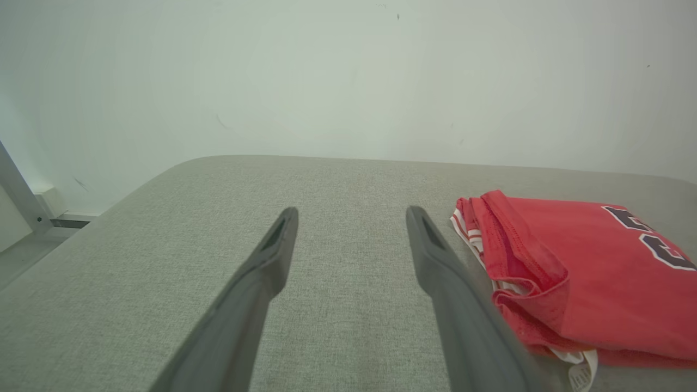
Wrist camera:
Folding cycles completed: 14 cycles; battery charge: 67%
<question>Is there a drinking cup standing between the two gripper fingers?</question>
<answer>No, there is not.</answer>
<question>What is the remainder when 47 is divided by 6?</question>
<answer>The remainder when 47 is divided by 6 is 5.</answer>
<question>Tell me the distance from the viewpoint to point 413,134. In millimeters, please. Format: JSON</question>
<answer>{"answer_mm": 639}</answer>
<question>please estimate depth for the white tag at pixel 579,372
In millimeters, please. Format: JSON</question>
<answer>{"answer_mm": 177}</answer>
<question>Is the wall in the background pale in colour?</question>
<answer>Yes, the wall in the background is pale.</answer>
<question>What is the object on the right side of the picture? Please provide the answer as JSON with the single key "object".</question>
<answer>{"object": "folded red fabric item"}</answer>
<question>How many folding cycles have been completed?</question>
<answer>A total of 14 folding cycles have been completed.</answer>
